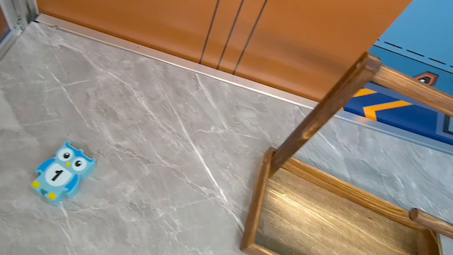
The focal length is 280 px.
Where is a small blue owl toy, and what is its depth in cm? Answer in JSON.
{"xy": [60, 174], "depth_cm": 36.4}
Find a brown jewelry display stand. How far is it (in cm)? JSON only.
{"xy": [316, 225], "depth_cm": 44.1}
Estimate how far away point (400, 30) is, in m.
0.462
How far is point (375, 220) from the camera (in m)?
0.476
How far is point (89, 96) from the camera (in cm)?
45.2
